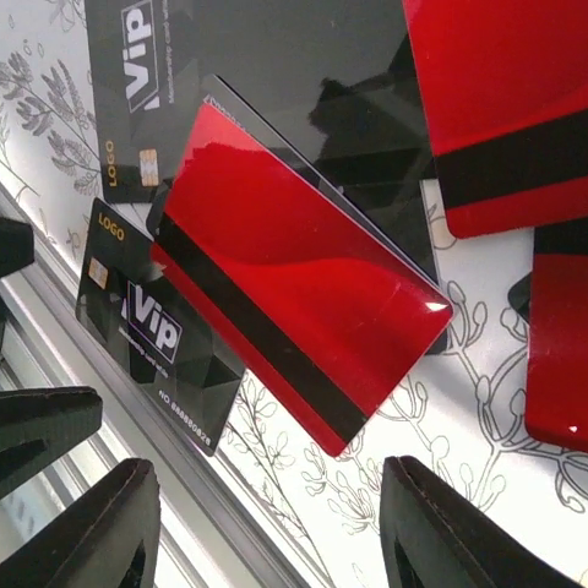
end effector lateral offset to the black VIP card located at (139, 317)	left by 49 millimeters
